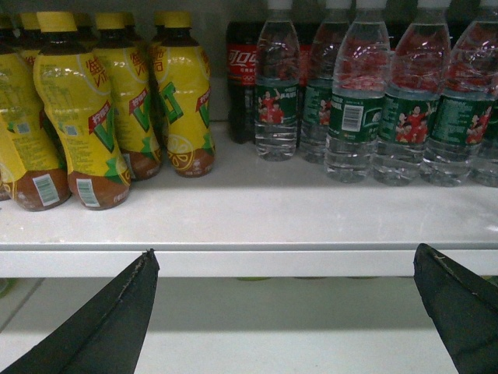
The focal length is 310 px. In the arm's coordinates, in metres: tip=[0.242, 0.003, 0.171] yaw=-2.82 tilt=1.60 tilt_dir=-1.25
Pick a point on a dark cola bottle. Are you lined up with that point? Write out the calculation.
Dark cola bottle: at (240, 86)
Spot straight below the gripper: below the image
Offset right in the image ≈ -0.028 m
Offset up in the image ≈ 0.434 m
Image right, in the arm's axes = (cos(yaw), sin(yaw)) = (cos(-2.82), sin(-2.82)) = (-0.949, -0.316)
Image up, in the arm's axes = (-sin(yaw), cos(yaw)) = (0.316, -0.949)
Move = offset right × image right + offset up × image up = -0.028 × (-0.949, -0.316) + 0.434 × (0.316, -0.949) = (0.164, -0.403) m
Target = tip + move = (0.242, 0.003) + (0.164, -0.403) = (0.406, -0.400) m
Length of the move = √(0.164² + (-0.403)²) = 0.435 m
Lined up (within 0.02 m)? 0.435 ≥ 0.02, so no
